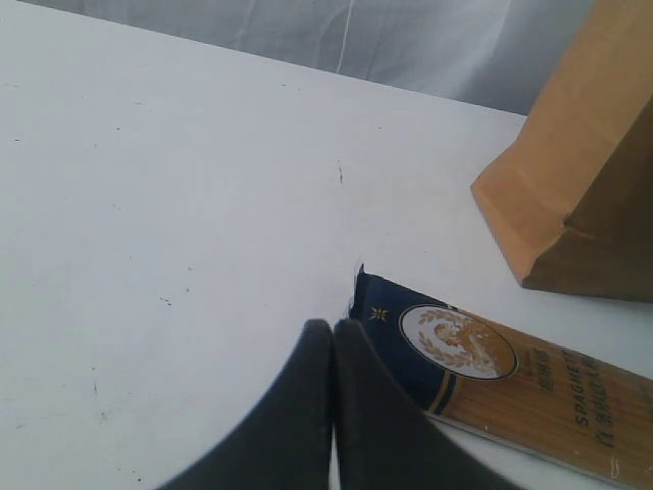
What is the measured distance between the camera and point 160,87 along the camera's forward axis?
0.54 meters

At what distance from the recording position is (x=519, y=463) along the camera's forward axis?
11.25 inches

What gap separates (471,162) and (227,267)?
1.113 feet

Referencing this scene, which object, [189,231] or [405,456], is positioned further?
[189,231]

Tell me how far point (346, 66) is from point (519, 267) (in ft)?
1.54

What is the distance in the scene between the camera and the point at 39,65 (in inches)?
20.28

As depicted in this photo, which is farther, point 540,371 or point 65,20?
point 65,20

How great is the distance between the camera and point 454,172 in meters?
0.55

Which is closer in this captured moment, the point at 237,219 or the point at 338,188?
the point at 237,219

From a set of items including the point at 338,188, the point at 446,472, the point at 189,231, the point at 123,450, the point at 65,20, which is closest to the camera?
the point at 446,472

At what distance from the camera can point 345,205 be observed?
0.45 m

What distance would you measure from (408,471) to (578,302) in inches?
16.10

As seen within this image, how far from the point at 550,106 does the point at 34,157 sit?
0.41 metres

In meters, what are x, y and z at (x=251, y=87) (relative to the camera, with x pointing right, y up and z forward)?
(-0.088, 0.159, 0.596)

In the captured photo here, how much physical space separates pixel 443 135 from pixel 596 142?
277 millimetres

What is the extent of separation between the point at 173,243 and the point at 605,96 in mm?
315

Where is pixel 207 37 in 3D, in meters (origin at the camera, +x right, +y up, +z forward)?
(-0.174, 0.272, 0.746)

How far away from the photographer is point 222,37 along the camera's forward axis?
2.449 feet

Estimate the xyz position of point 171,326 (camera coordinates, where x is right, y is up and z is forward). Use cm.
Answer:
(-9.3, -6.3, 30.4)

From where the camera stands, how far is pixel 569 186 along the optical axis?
37.1cm

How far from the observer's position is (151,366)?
0.917 ft

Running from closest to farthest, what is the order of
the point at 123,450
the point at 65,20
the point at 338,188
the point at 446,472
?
1. the point at 446,472
2. the point at 123,450
3. the point at 338,188
4. the point at 65,20

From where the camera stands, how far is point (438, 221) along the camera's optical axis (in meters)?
0.47
